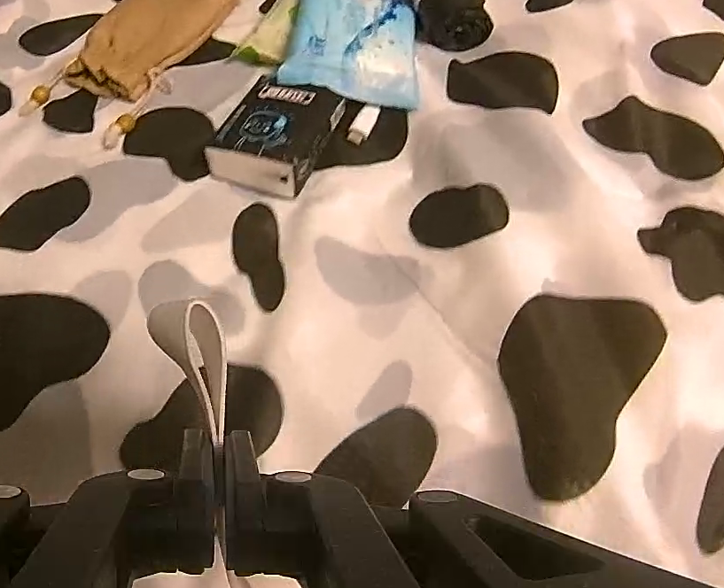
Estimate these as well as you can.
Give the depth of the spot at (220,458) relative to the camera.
About 12.2 centimeters
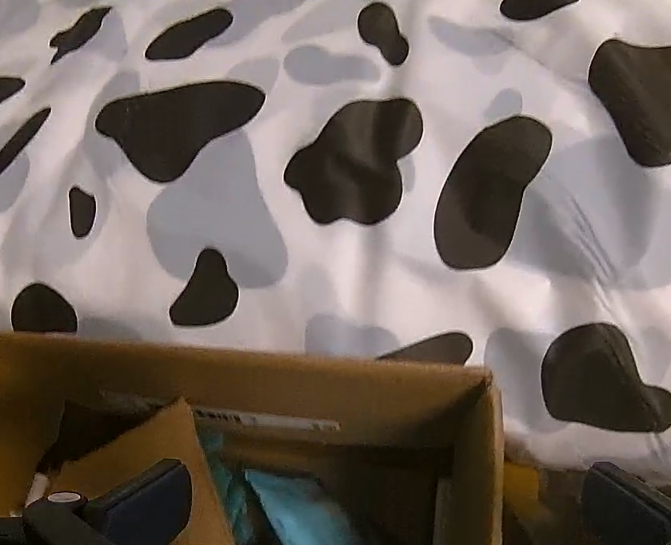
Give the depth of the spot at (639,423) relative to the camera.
About 25.4 centimeters
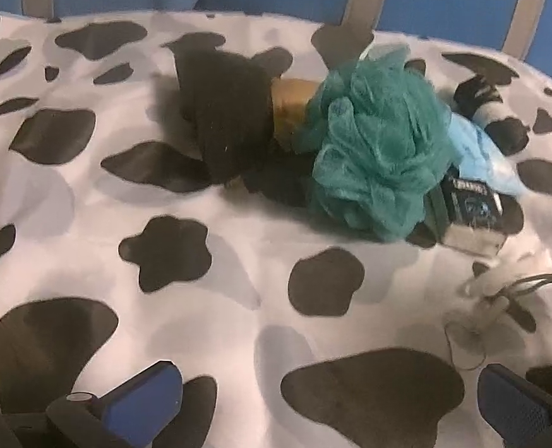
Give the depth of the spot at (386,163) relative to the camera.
About 28.4 centimeters
